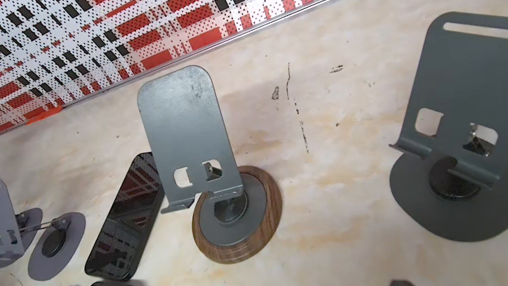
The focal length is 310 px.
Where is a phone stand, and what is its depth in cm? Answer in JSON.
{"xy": [451, 170], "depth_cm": 18.4}
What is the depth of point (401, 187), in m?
0.247
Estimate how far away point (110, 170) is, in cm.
44.3
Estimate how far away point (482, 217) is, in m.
0.211
